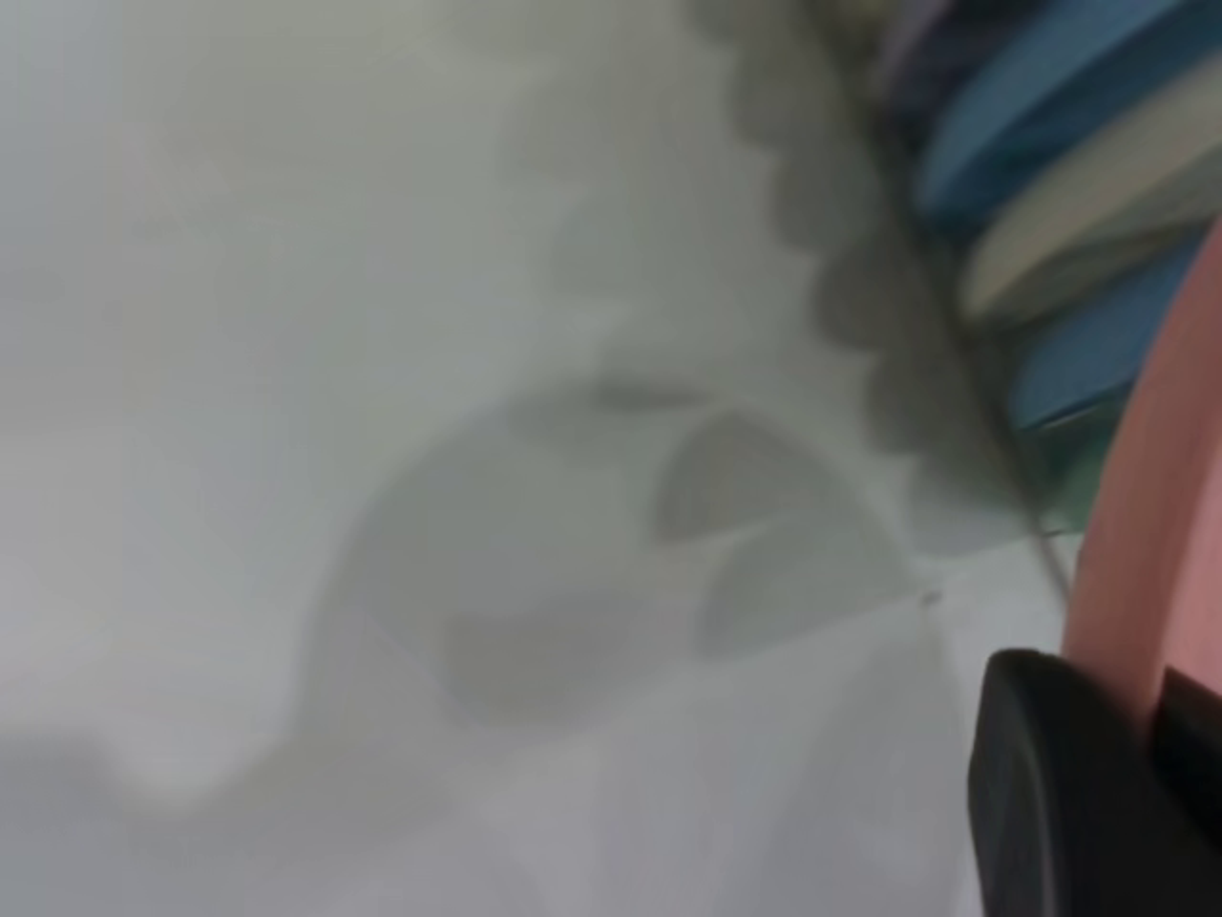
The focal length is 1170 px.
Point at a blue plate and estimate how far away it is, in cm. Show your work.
Pixel: (1089, 58)
Endpoints: (1018, 37), (1091, 133)
Apparent size = √((1091 − 1018)² + (133 − 37)²) = 121 px
Real size ≈ 3.4 cm
Distance = focal length × real size / apparent size = 1170 × 3.4 / 121 = 32.9 cm
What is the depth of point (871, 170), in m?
0.41
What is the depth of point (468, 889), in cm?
29.2
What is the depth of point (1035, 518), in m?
0.41
